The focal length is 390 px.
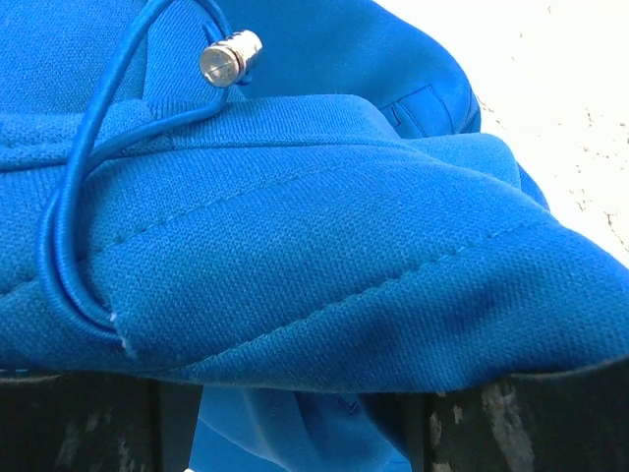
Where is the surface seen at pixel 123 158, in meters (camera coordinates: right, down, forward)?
(-0.035, -0.014, 0.068)

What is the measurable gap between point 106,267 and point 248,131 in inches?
1.39

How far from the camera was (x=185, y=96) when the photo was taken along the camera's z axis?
0.257 ft

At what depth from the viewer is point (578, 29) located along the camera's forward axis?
1.179ft

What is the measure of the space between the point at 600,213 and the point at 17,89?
0.392m

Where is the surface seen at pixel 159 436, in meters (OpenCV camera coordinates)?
(-0.035, 0.044, 0.085)

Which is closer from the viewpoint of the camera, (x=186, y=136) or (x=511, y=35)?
(x=186, y=136)

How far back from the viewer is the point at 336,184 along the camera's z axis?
2.61 inches

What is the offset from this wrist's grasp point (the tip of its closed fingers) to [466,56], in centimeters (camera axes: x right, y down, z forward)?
(14.6, -19.2, 21.1)

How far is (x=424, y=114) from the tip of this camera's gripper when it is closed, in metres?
0.161

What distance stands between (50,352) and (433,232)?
0.194 ft

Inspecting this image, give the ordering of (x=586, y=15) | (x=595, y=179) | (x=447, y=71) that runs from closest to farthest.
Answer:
1. (x=447, y=71)
2. (x=595, y=179)
3. (x=586, y=15)

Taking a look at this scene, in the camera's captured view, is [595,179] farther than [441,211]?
Yes

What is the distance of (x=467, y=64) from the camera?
359 mm

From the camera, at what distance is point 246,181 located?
0.066 meters

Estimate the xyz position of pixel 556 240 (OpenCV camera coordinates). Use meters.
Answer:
(0.038, 0.000, 0.061)

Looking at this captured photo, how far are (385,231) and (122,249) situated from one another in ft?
0.133

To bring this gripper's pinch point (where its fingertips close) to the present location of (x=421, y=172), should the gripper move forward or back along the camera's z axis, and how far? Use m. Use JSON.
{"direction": "back", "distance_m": 0.080}

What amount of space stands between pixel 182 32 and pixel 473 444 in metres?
0.100

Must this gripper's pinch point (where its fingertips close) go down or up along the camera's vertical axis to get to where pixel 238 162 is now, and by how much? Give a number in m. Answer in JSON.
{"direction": "up", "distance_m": 0.033}

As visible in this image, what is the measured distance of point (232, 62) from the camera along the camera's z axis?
0.075 metres

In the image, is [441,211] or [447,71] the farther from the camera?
[447,71]

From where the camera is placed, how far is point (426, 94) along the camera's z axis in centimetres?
24.9

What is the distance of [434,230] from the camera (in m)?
0.061

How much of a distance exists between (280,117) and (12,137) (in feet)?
0.156

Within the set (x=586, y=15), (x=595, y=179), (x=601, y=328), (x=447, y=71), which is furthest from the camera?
(x=586, y=15)

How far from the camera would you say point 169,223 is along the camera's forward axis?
0.061 meters
